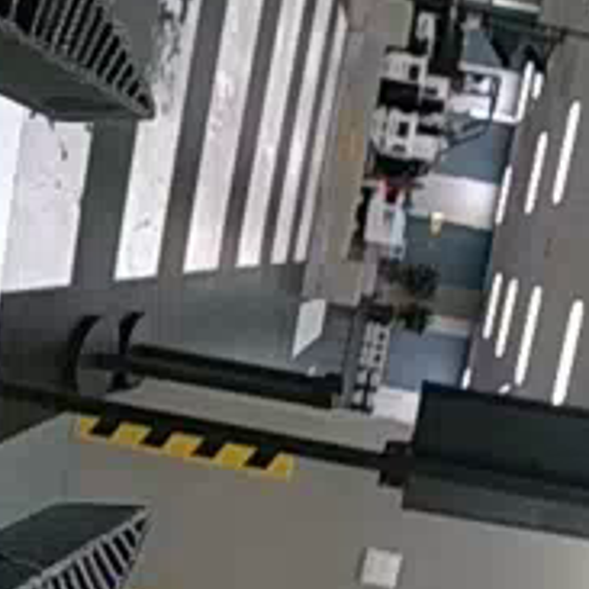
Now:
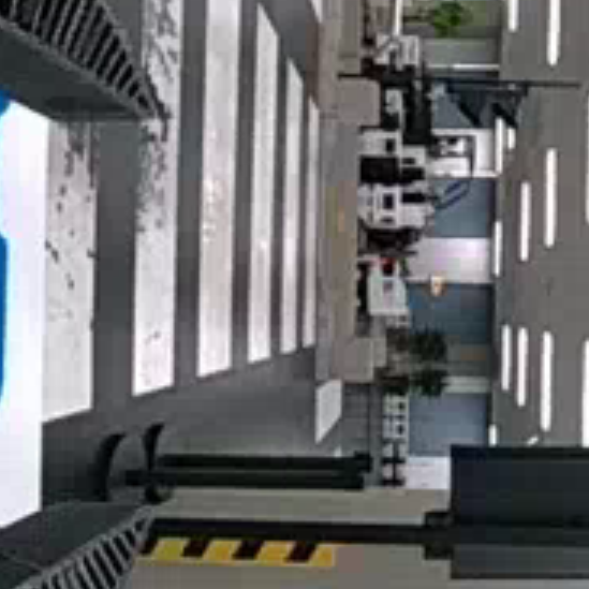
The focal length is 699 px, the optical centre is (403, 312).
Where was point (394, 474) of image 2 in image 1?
[363, 401]
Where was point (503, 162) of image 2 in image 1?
[525, 109]
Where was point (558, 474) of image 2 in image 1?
[523, 426]
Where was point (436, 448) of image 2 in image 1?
[408, 382]
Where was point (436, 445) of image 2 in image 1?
[409, 379]
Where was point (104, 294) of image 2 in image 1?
[98, 171]
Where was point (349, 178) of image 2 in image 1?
[367, 98]
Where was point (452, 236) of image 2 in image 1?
[460, 175]
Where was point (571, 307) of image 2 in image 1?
[567, 267]
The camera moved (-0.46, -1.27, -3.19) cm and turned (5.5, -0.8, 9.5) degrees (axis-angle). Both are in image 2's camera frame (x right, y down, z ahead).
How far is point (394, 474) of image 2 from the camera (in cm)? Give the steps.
Match in image 1: (363, 401)
Lens distortion: small
Without the rotation = (363, 401) rotated by (-5.5, 0.8, -9.5) degrees = (393, 475)
Disparity in x = 393 - 394 = -1 px, too small to triangulate
Estimated depth ~ 1316.6 cm
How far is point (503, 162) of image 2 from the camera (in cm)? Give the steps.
Match in image 1: (525, 109)
Lens distortion: small
Without the rotation = (525, 109) rotated by (-5.5, 0.8, -9.5) degrees = (503, 162)
Disparity in x = 503 - 503 = 0 px, too small to triangulate
Estimated depth ~ 1289.8 cm
